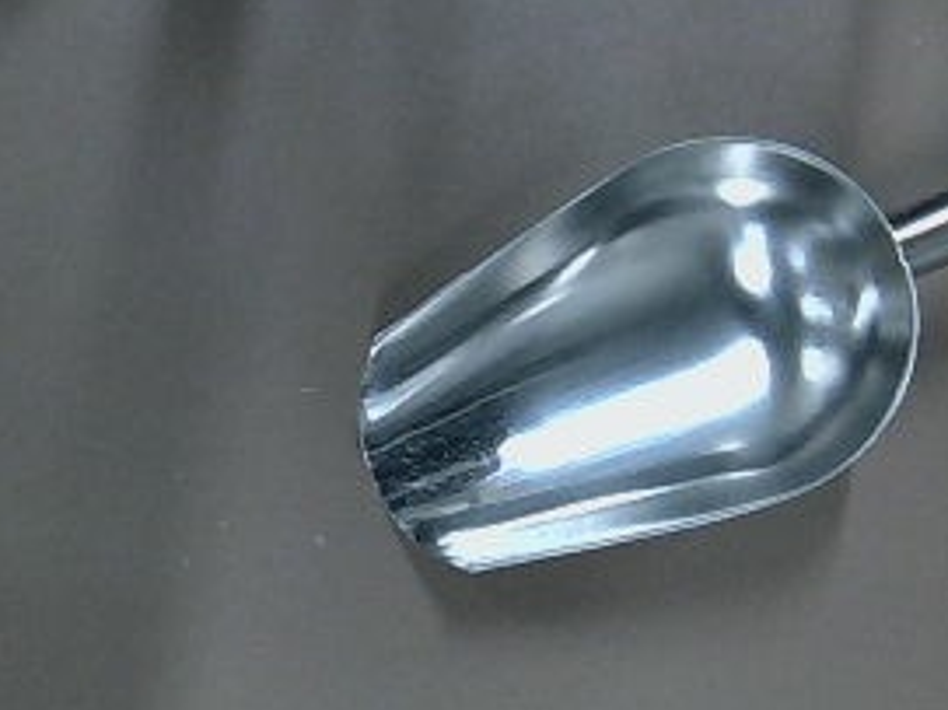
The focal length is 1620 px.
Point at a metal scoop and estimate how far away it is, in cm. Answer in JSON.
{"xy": [687, 351], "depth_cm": 43.3}
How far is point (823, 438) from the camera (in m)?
0.421
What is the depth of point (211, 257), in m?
0.462
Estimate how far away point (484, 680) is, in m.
0.448
